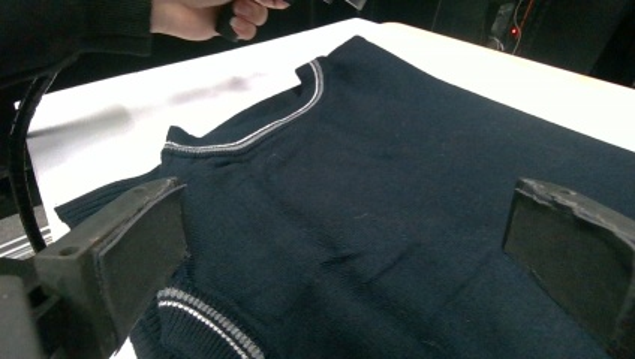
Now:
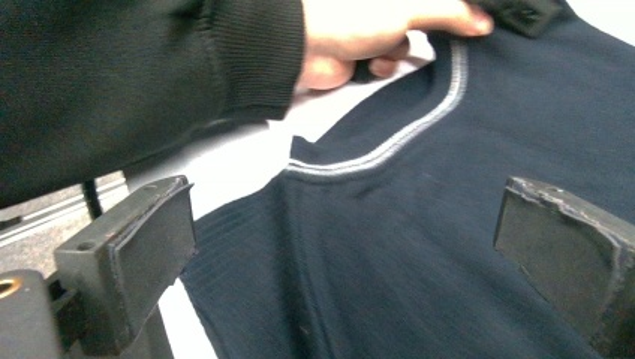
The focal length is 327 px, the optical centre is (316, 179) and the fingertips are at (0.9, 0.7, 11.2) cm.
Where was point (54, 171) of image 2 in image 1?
out of view
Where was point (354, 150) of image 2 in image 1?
[223, 138]
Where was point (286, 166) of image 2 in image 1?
[164, 146]
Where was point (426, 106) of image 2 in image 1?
[286, 111]
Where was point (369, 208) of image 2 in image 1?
[222, 172]
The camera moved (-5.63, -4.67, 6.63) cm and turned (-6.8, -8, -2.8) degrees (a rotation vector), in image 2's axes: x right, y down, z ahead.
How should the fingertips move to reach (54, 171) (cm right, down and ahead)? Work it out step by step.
Same point in image 1: out of view, so can't triangulate
Depth ≈ 16.0 cm
Right of the camera ≈ -13.0 cm
Down from the camera ≈ -0.4 cm
From the fingertips = (right, down, depth) - fingertips = (-13.0, -0.4, 16.0) - (0.9, 0.7, 11.2) = (-13.9, -1.1, 4.8) cm
Would closing now pinch that exact spot? no
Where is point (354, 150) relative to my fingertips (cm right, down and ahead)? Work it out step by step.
Same point in image 1: (223, 138)
Lens distortion: small
With the camera's turn undone = (223, 138) rotated by (6.8, 8, 2.8) degrees = (272, 96)
Shift in x = 272 - 354 = -82 px
Pixels from centre = 272 - 316 = -44 px
Depth = (focal length × move right - pixels from centre × move ahead) / shift = (327 × (-5.63) - (-44) × 6.63) / (-82) = (-1841.01 - (-291.72)) / (-82) = -1549.29 / (-82) = 18.9 cm
Right of the camera = (x - centre x) × depth / focal length = (354 - 316) × 18.9 / 327 = 2.2 cm
Down from the camera = (y - centre y) × depth / focal length = (150 - 179) × 18.9 / 327 = -1.7 cm
From the fingertips = (right, down, depth) - fingertips = (2.2, -1.7, 18.9) - (0.9, 0.7, 11.2) = (1.3, -2.4, 7.7) cm
Would closing now pinch that exact spot? no
